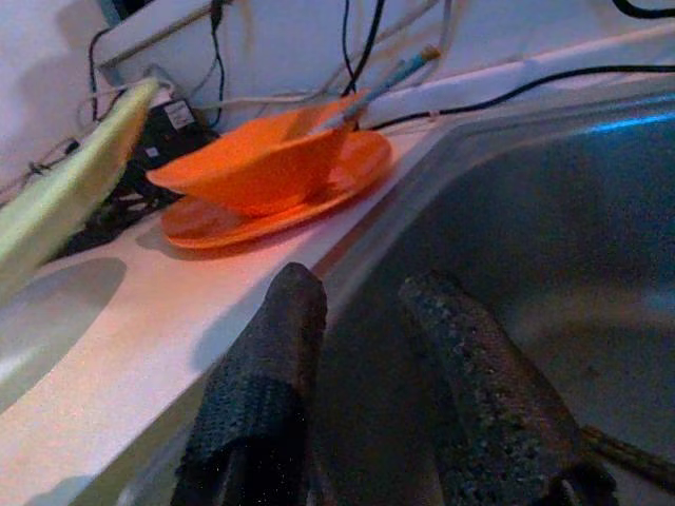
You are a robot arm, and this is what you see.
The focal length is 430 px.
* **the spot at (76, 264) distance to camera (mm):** 420
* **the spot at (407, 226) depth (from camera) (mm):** 268
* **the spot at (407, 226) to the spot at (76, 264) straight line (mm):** 344
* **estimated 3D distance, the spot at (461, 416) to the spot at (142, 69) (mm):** 759
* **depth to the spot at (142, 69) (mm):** 669
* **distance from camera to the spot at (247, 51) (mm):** 531
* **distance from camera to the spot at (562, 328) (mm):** 346
